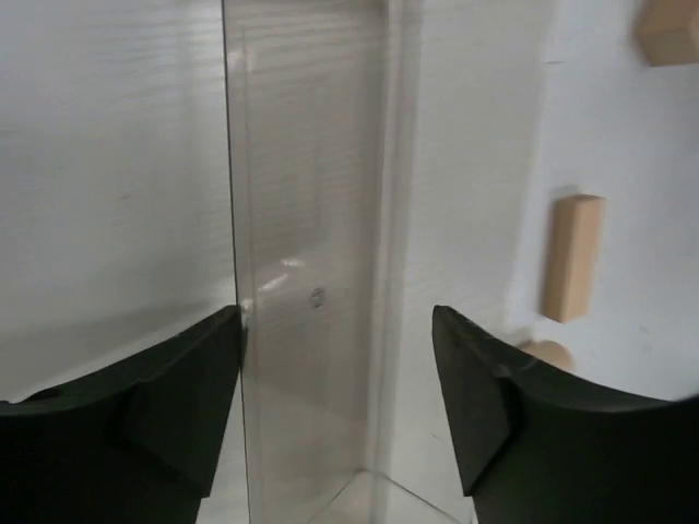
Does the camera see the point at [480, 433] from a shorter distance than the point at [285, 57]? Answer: Yes.
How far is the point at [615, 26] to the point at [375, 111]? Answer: ~15.7 cm
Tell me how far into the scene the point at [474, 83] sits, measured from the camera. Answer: About 18.9 cm.
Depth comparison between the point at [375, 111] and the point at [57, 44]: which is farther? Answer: The point at [375, 111] is the more distant one.
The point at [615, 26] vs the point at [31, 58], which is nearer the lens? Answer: The point at [31, 58] is in front.
